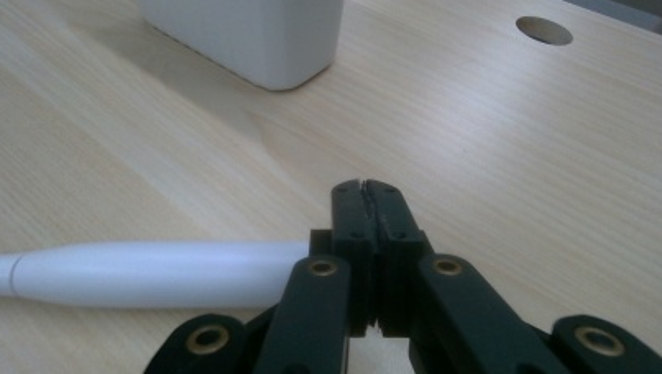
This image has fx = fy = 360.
**How much depth separates the point at (x=10, y=186) from the point at (x=17, y=40)?
(a) 6.6 centimetres
(b) 3.3 centimetres
(c) 13.3 centimetres
(d) 26.8 centimetres**
(a)

**Distance from the point at (x=17, y=40) to the point at (x=117, y=246)?
(a) 20.0 centimetres
(b) 86.1 centimetres
(c) 178.5 centimetres
(d) 41.5 centimetres**
(a)

**what depth is the point at (x=316, y=50) at
(a) 21.7 centimetres
(b) 5.3 centimetres
(c) 43.7 centimetres
(d) 10.8 centimetres**
(a)

**Please determine whether the point at (x=534, y=41) is closer to the camera than the point at (x=117, y=246).
(a) Yes
(b) No**
(b)

**Less than 50 centimetres from the camera: is that where the point at (x=570, y=138) is?
(a) Yes
(b) No**
(a)

